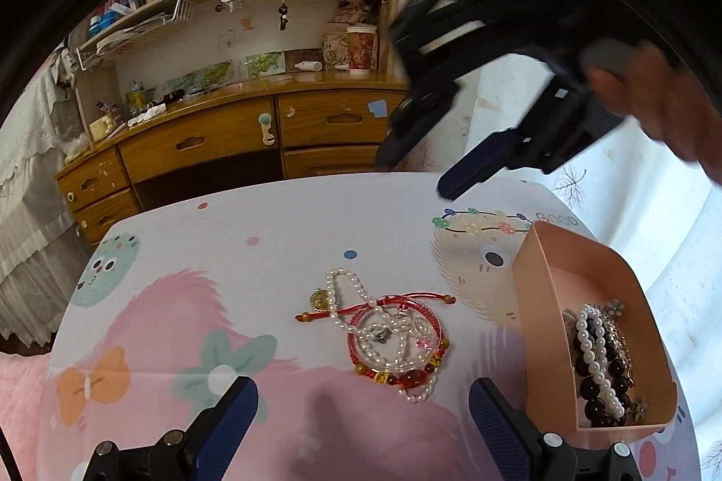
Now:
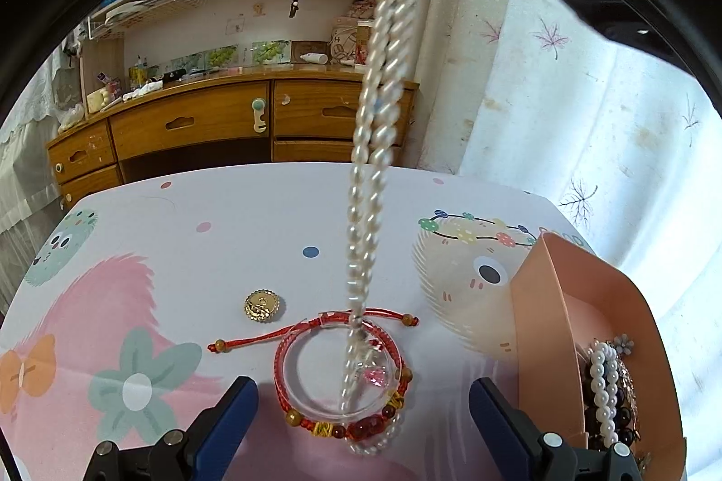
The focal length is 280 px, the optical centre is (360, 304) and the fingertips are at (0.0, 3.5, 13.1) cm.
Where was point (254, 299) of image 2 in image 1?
[316, 296]
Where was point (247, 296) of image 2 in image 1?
[310, 295]
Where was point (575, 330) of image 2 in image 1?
[566, 301]
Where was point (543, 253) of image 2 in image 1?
[534, 240]
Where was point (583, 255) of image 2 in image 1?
[572, 236]
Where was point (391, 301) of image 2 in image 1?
[421, 287]
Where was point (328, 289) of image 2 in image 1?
[370, 283]
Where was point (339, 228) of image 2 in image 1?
[369, 232]
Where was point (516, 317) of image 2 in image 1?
[518, 292]
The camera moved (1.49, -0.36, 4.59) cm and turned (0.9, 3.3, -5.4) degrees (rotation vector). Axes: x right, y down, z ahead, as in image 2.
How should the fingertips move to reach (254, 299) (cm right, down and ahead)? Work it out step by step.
In image 1: (316, 296)
Lens distortion: too large to triangulate
Depth by eye: about 14.9 cm
Right of the camera: about -6.0 cm
Down from the camera: about -0.3 cm
From the fingertips = (right, down, depth) - fingertips = (-6.0, -0.3, 14.9) - (0.0, 3.5, 13.1) = (-6.0, -3.8, 1.8) cm
Between the fingers? no
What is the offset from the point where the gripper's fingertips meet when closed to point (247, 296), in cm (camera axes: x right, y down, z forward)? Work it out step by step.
In image 1: (310, 295)
Lens distortion: too large to triangulate
Depth by eye: about 15.0 cm
Right of the camera: about -6.5 cm
Down from the camera: about -0.4 cm
From the fingertips = (right, down, depth) - fingertips = (-6.5, -0.4, 15.0) - (0.0, 3.5, 13.1) = (-6.5, -3.9, 1.9) cm
Between the fingers? no
